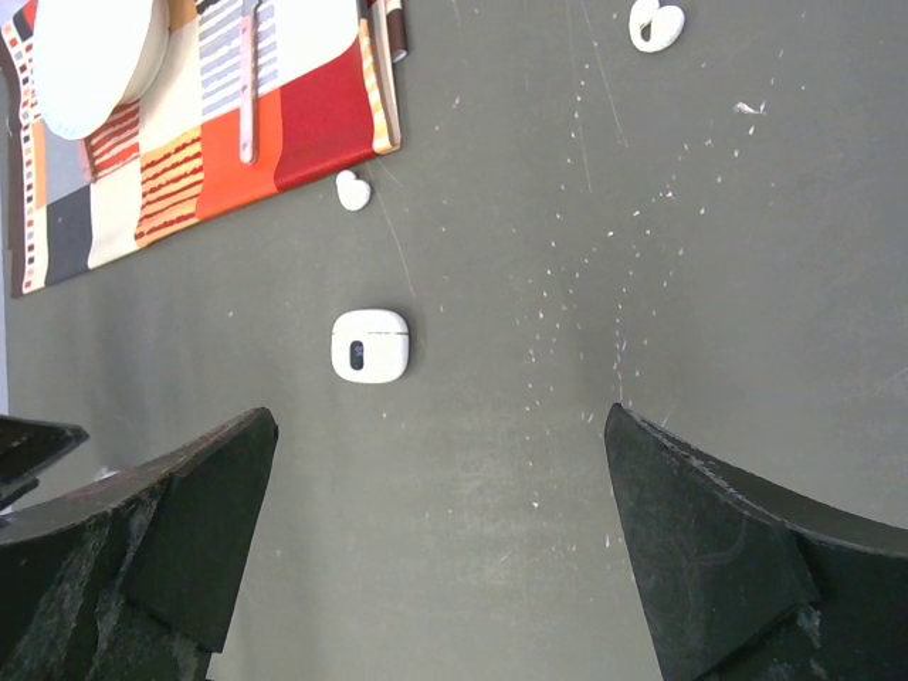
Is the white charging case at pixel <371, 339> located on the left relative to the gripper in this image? yes
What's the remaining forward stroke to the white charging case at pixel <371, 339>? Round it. About 14 centimetres, forward only.
